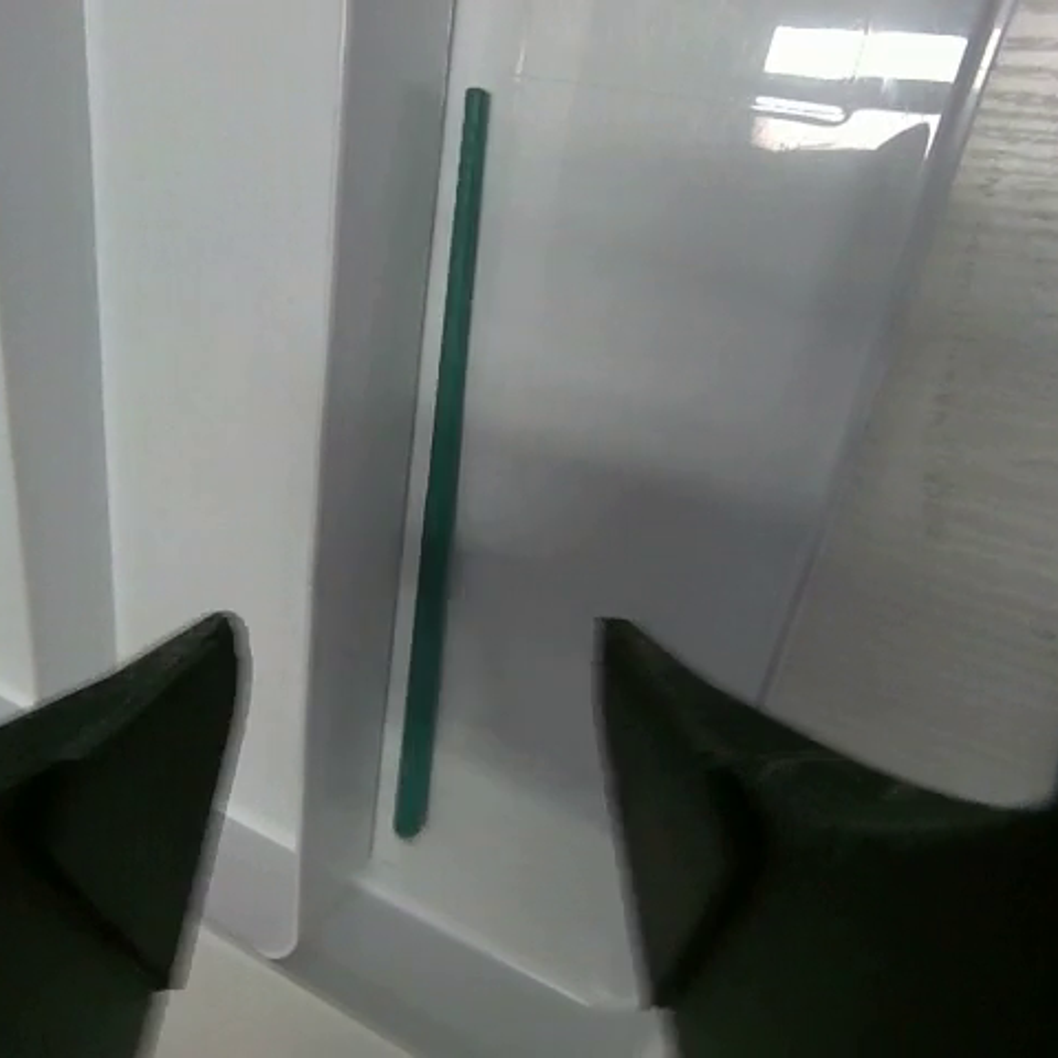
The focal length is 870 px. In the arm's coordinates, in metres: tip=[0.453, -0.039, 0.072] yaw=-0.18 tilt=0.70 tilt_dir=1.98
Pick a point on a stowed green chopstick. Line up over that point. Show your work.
Stowed green chopstick: at (448, 430)
Spot straight below the gripper: (537, 537)
Error right in the picture ≈ -0.022 m
Error up in the picture ≈ 0.024 m
Picture right, in the arm's axes = (cos(yaw), sin(yaw)) = (cos(-0.18), sin(-0.18)) = (0.984, -0.179)
Picture up, in the arm's axes = (-sin(yaw), cos(yaw)) = (0.179, 0.984)
Move = error right × picture right + error up × picture up = -0.022 × (0.984, -0.179) + 0.024 × (0.179, 0.984) = (-0.017, 0.028) m
Target = tip + move = (0.453, -0.039) + (-0.017, 0.028) = (0.436, -0.011) m
Length of the move = √((-0.017)² + 0.028²) = 0.033 m
Lined up to begin with (within 0.02 m)? 0.033 ≥ 0.02, so no
